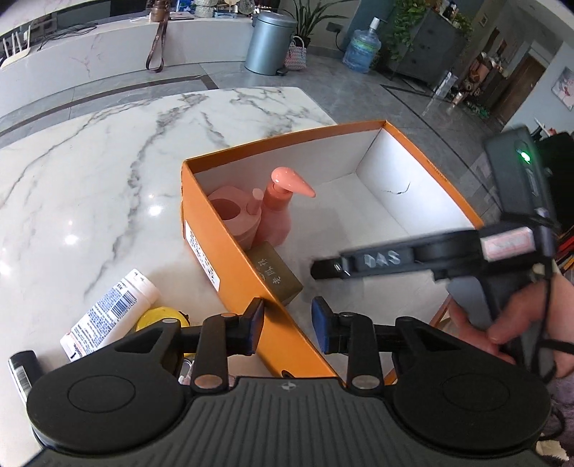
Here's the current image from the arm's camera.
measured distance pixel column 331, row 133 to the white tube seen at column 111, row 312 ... 28.9 centimetres
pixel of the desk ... column 107, row 162
